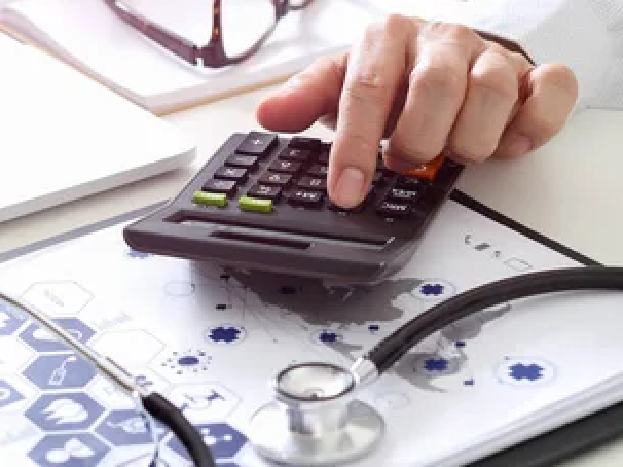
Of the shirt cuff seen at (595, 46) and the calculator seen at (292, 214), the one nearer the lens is the calculator.
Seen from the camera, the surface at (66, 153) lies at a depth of 107.6 centimetres.
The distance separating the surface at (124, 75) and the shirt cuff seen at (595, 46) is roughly 22.9 centimetres.
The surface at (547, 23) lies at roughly 113.6 centimetres from the camera.
